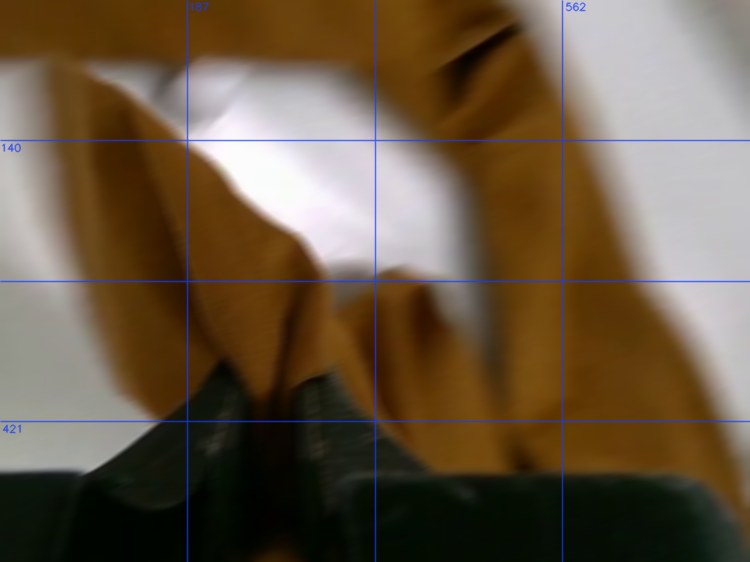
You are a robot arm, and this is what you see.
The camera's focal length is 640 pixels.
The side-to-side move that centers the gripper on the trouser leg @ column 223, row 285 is 0.012 metres left.
